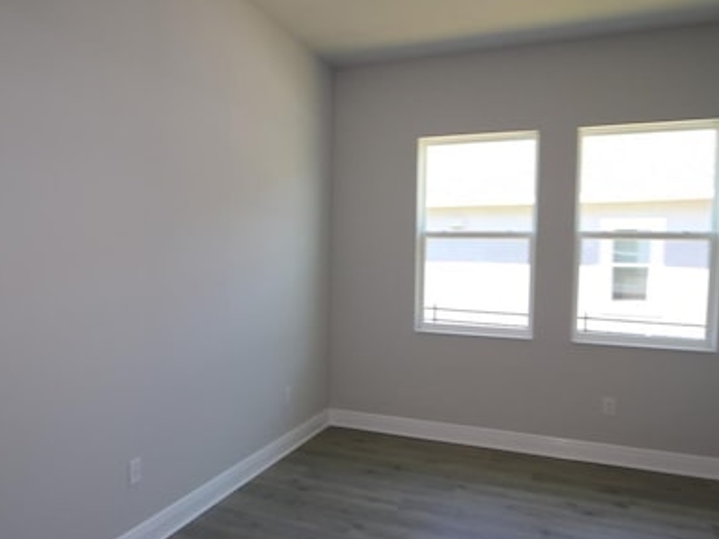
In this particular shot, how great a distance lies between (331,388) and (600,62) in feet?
10.0

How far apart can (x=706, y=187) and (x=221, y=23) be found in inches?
122

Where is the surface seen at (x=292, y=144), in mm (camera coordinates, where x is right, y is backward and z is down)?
(-462, -3498, -856)

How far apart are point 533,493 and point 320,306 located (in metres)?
1.95

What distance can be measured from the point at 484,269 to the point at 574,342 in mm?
799

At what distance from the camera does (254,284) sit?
10.3 ft

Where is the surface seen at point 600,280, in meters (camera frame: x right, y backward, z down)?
(1.66, -3.53, 0.08)

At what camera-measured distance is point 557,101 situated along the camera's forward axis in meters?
3.48

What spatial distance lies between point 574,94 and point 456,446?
102 inches

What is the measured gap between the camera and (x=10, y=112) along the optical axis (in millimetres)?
1739

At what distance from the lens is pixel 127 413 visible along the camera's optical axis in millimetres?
2238

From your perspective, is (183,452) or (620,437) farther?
(620,437)

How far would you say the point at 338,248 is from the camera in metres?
4.10

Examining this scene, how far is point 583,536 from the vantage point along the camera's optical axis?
2517 mm

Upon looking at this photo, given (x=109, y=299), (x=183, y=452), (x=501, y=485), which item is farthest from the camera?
(x=501, y=485)

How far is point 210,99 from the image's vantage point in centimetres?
269

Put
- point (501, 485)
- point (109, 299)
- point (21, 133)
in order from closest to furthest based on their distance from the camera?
point (21, 133) → point (109, 299) → point (501, 485)

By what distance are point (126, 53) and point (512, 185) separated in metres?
2.63

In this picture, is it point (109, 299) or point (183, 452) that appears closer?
point (109, 299)

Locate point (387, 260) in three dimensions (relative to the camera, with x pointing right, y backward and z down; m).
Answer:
(0.22, -3.98, -0.07)

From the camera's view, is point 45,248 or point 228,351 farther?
point 228,351

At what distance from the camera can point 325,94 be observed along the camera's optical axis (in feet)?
12.9

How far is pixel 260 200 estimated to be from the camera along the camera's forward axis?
10.4 feet
